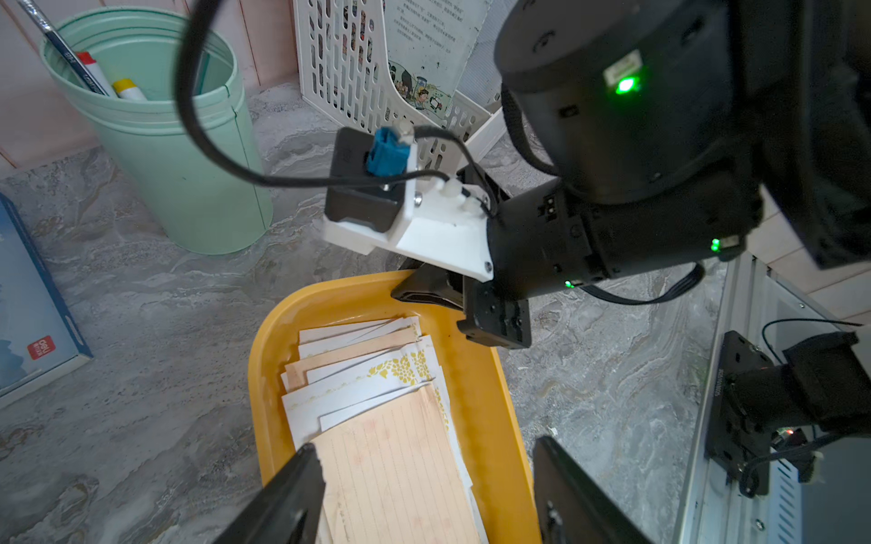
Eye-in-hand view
On which side of the mint green cup, right or left as the camera sees it, should a brace go so it doesn't tip when the gripper pushes it sideways?
Left
Dragging the mint green cup to the left in the image: toward the centre or away from the centre?
Away from the centre
